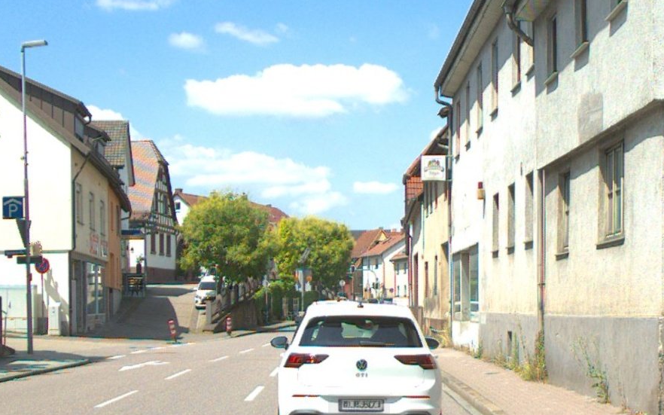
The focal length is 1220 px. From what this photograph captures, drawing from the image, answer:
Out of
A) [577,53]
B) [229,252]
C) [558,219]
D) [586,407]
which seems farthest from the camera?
[229,252]

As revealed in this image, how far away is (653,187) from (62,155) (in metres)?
36.7

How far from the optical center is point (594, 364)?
15.5 meters

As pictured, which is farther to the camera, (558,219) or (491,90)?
(491,90)

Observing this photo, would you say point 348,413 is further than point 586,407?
No

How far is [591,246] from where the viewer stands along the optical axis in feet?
54.3

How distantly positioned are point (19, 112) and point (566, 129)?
33.9m

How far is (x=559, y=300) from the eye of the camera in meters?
18.7

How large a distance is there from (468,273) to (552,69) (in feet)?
48.0

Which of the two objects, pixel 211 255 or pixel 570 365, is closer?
pixel 570 365

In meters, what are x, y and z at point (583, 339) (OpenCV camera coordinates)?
(3.24, 1.62, 15.50)

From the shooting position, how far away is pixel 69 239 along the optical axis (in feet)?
155

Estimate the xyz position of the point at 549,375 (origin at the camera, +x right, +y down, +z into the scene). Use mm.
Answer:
(3525, 2583, 19430)

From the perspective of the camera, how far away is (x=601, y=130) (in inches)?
615

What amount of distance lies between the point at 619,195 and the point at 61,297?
34.8 meters

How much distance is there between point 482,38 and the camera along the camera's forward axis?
2759 cm

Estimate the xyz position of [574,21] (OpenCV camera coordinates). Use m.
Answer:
(3.44, -2.52, 17.32)

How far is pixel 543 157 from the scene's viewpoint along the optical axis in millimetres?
19527

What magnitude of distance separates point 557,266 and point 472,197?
11.8 metres

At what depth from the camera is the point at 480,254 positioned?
28.8m

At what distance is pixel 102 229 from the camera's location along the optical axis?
58.8 meters

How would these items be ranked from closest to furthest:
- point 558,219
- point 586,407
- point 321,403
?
point 321,403 → point 586,407 → point 558,219

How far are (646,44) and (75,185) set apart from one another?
125 feet
